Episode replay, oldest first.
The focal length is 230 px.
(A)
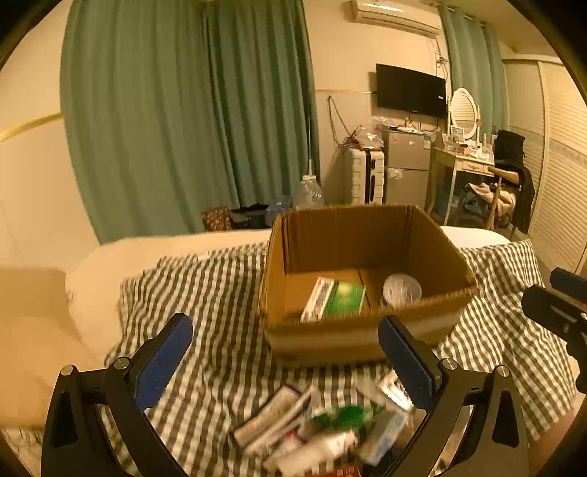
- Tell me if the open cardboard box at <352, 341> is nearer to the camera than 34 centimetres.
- Yes.
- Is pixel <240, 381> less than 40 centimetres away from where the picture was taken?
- Yes.
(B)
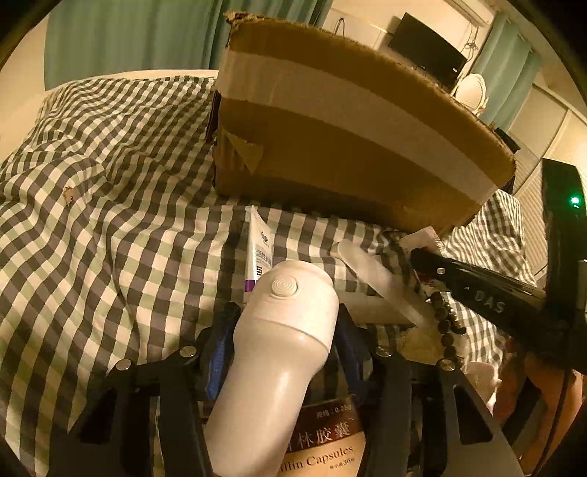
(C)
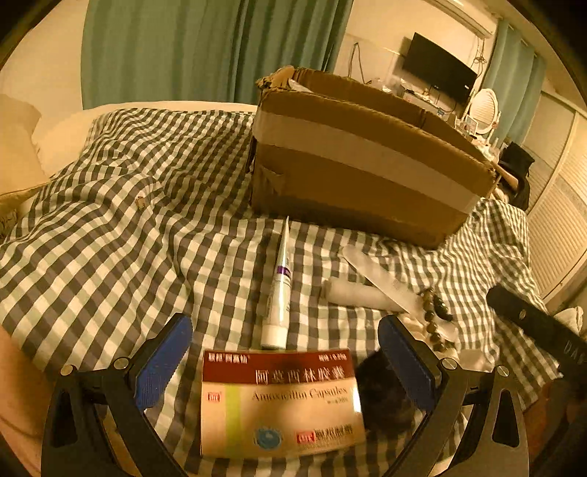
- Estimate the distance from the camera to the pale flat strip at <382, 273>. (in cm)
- 21.9 centimetres.
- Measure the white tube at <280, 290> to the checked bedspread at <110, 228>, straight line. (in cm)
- 16.6 centimetres.
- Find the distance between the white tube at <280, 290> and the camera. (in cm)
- 17.6 centimetres.
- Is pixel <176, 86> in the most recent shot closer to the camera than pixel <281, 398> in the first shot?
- No.
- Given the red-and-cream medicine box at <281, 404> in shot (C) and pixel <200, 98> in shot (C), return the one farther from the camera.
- Pixel <200, 98> in shot (C).
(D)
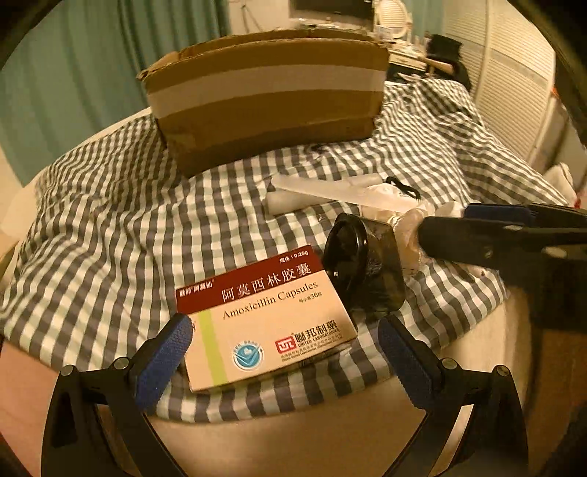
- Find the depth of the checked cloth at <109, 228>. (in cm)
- 18.7 centimetres.
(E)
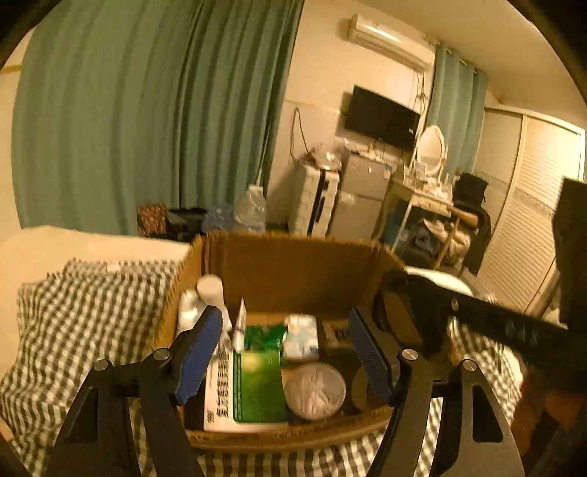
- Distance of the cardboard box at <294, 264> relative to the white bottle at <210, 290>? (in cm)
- 12.0 centimetres.
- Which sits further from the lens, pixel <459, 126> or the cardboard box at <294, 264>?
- Pixel <459, 126>.
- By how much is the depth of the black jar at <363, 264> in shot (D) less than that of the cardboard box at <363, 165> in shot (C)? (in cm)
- 4.8 centimetres.
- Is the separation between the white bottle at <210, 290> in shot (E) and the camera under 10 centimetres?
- No.
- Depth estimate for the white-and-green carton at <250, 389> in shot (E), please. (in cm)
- 18.3 centimetres.
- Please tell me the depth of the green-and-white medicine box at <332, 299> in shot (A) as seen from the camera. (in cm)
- 31.2 centimetres.
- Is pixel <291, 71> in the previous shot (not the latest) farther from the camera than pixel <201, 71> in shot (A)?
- No.
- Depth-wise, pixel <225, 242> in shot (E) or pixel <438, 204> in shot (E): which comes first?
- Pixel <225, 242> in shot (E).
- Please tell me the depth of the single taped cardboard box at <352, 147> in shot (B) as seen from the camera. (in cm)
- 13.1 centimetres.
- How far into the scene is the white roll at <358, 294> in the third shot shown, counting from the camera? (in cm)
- 20.2 centimetres.
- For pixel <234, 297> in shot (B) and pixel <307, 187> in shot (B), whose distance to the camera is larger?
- Pixel <307, 187> in shot (B).
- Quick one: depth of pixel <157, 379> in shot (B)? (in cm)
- 6.2 centimetres.
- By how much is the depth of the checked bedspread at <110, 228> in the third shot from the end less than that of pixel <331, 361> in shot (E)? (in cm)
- 12.5 centimetres.
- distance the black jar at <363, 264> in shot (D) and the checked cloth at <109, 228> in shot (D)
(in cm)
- 24.3 centimetres.
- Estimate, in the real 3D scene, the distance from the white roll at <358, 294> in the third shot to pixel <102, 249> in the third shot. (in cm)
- 22.8 centimetres.
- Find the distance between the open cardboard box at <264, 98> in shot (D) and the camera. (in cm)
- 19.1 centimetres.
